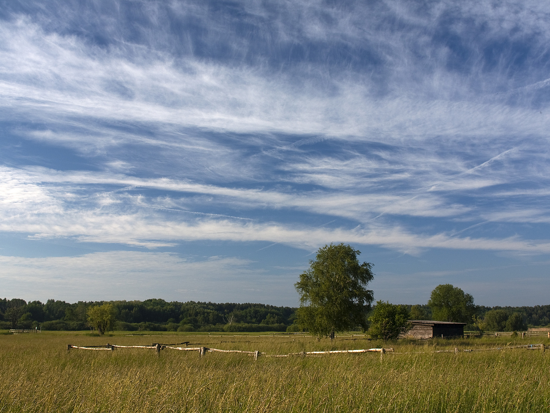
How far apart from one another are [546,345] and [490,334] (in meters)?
42.3

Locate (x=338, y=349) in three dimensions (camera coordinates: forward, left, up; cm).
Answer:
(2142, -380, -862)

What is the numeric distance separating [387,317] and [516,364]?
1800 cm

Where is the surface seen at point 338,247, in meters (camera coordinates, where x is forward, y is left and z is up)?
(37.37, -6.61, -4.47)

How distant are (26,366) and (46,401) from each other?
26.1 feet

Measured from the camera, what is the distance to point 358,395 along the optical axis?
6.24m

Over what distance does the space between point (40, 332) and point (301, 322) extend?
61020mm

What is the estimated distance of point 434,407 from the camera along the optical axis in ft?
20.5

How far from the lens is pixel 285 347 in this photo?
19.6 meters

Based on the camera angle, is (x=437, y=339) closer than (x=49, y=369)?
No

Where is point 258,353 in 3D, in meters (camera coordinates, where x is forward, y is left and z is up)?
(14.10, 0.66, -5.84)

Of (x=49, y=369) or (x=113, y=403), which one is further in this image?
(x=49, y=369)

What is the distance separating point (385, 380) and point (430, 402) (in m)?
1.22

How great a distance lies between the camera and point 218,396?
6335mm

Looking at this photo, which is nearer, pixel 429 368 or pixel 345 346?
pixel 429 368

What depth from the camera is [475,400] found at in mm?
6511

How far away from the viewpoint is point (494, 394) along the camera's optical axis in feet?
21.2

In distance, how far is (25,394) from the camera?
22.1 feet

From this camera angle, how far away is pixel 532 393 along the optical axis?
22.6 ft

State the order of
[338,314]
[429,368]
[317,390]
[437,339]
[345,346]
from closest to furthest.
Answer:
[317,390] < [429,368] < [345,346] < [437,339] < [338,314]

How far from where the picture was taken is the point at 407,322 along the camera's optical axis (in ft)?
97.8

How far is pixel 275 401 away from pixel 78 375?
698 cm

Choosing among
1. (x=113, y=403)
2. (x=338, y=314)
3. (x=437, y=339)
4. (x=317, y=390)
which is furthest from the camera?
(x=338, y=314)
